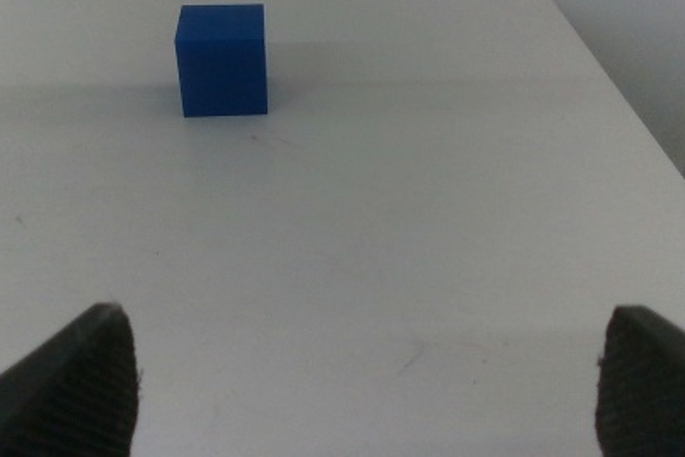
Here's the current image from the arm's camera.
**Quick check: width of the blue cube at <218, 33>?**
5 cm

